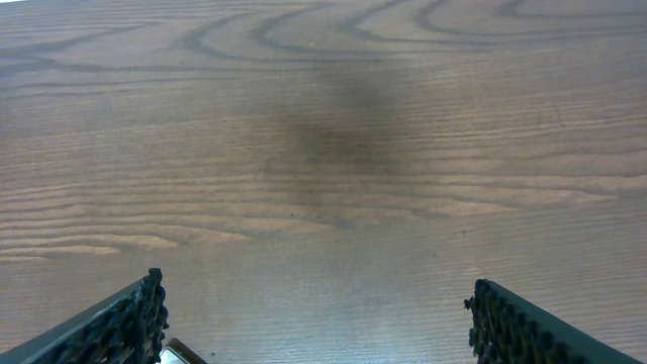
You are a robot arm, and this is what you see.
Measure the straight-line distance from the surface at column 145, row 70 to the surface at column 299, row 342. (in inches)
Answer: roughly 14.1 inches
As seen in the photo, which lies farther from the camera: the surface at column 145, row 70 or the surface at column 22, row 304?
Answer: the surface at column 145, row 70
Depth check: which is nearer the camera, the surface at column 215, row 239 or the surface at column 54, row 92?
Answer: the surface at column 215, row 239
So how far is the surface at column 54, row 92 from the surface at column 22, row 304? (in inches)
Answer: roughly 9.5 inches
